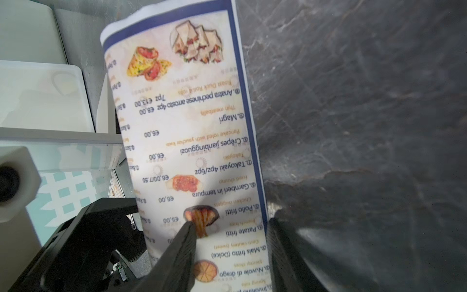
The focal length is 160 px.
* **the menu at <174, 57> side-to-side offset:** left 30 mm
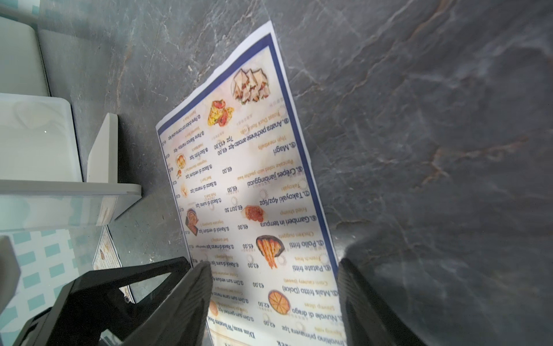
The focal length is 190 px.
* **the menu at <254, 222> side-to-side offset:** left 13 mm
